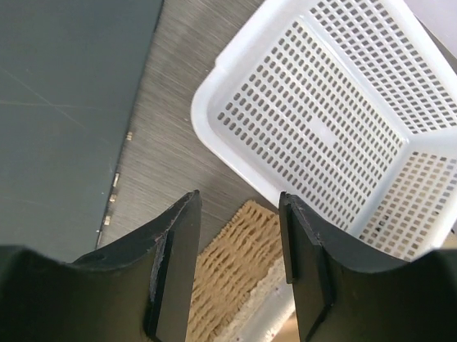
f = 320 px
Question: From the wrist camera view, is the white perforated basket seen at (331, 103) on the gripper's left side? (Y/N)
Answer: N

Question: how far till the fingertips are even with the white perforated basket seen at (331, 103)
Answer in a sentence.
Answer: In the gripper's forward direction, the gap from the tips to the white perforated basket seen at (331, 103) measures 0.265 m.

